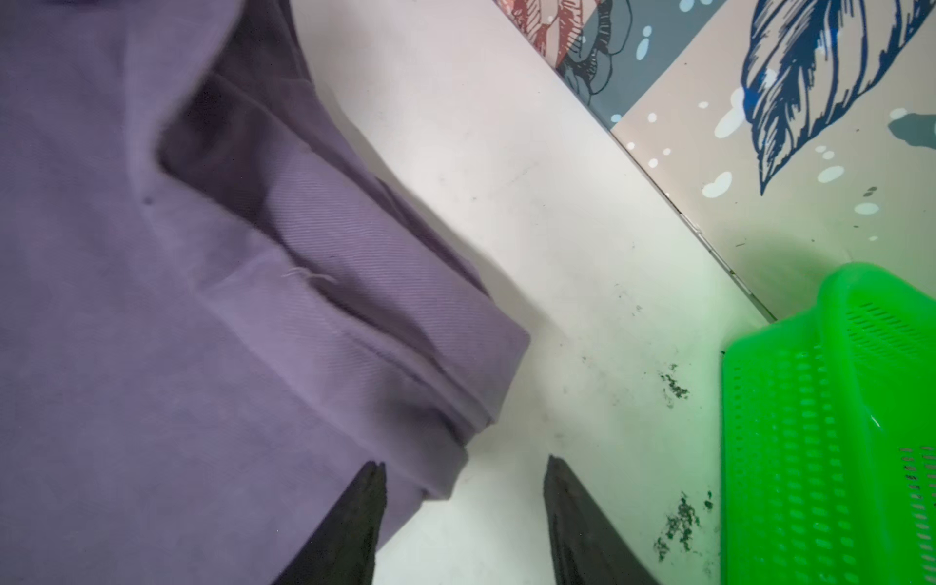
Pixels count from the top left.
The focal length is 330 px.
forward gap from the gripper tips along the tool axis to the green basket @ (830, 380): 9.0 cm
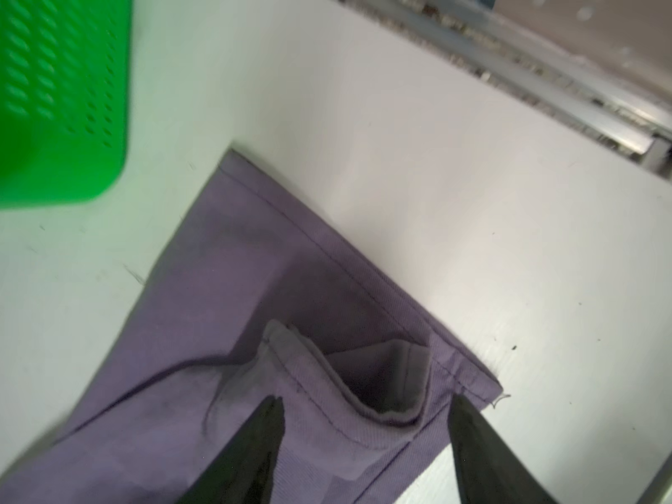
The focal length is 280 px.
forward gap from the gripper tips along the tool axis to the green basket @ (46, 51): 10.6 cm
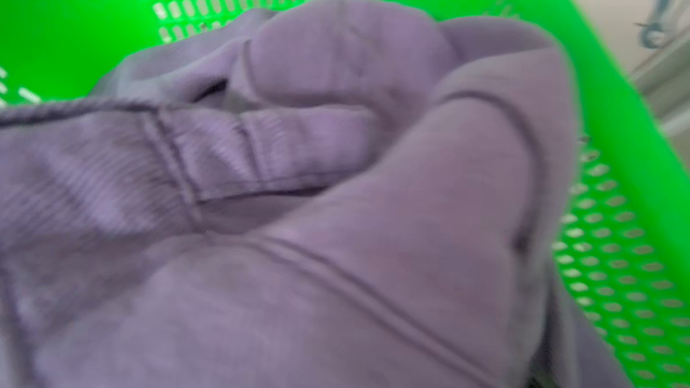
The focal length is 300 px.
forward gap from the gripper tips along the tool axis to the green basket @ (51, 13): 8.7 cm
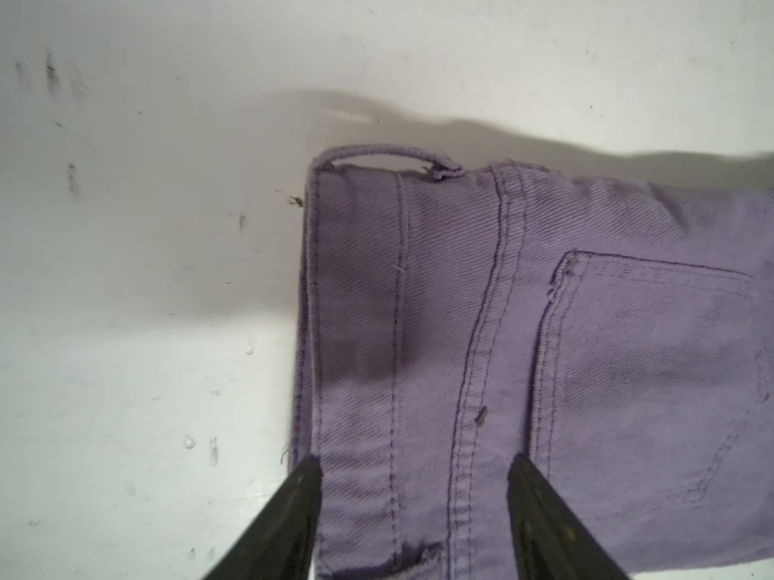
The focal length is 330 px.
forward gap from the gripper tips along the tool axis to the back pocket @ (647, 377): 4.8 cm
